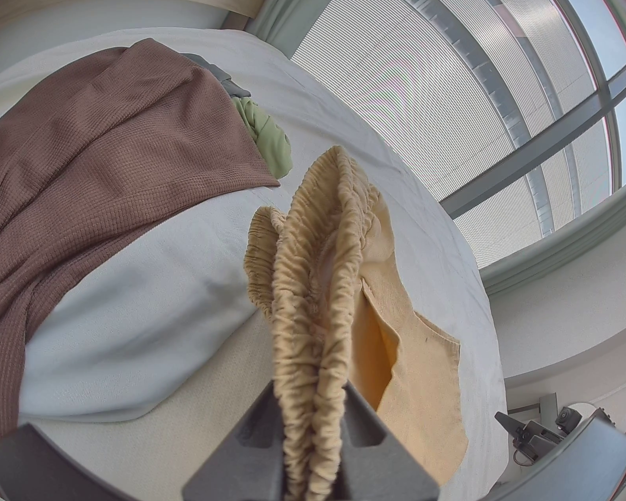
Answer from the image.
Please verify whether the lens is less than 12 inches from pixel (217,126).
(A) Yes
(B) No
A
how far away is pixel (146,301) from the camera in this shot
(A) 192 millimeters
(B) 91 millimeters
B
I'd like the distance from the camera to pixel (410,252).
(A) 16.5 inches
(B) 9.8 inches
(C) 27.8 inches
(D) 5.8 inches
A
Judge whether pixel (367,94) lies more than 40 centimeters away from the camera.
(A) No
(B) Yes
B
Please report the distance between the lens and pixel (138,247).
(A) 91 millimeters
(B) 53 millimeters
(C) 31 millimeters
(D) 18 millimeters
A
